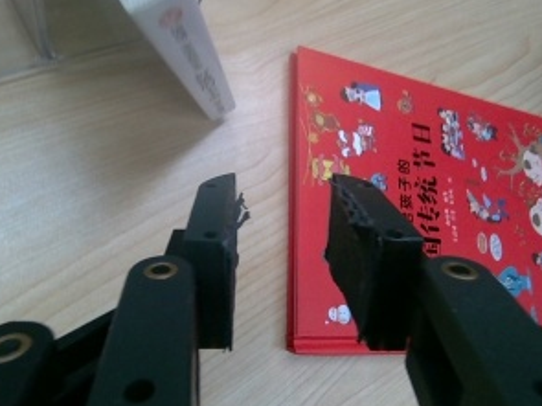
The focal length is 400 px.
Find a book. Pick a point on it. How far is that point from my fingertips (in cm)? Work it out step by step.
Where the fingertips would meet: at (280, 225), depth ≈ 11.2 cm
Book: at (162, 6), depth ≈ 9.2 cm
Forward = object depth − fingertip depth = 9.2 − 11.2 = -2.0 cm
Right of the fingertips ≈ -2.9 cm
Down from the fingertips ≈ -5.2 cm
Distance = √(forward² + right² + down²) = √((-2.0)² + (-2.9)² + (-5.2)²) = 6.3 cm
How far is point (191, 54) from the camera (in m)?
0.123
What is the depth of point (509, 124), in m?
0.295
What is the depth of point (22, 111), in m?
0.184
